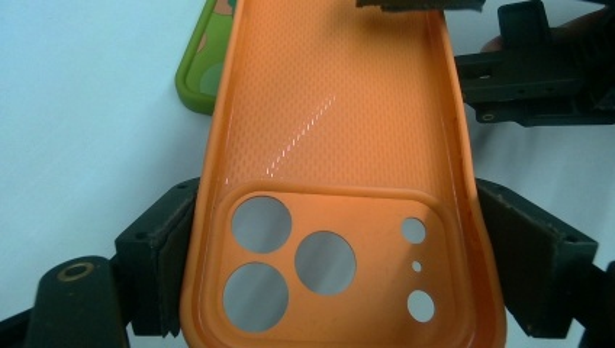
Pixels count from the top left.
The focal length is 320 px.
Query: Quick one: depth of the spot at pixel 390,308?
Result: approx. 7.3 cm
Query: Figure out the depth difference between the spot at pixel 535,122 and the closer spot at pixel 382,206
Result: approx. 6.2 cm
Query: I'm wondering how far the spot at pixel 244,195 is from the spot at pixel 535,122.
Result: approx. 14.1 cm
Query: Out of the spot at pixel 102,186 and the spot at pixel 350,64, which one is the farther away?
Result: the spot at pixel 102,186
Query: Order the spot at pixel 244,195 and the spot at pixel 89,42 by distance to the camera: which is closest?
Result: the spot at pixel 244,195
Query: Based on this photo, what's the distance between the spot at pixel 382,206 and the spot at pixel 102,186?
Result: approx. 14.8 cm
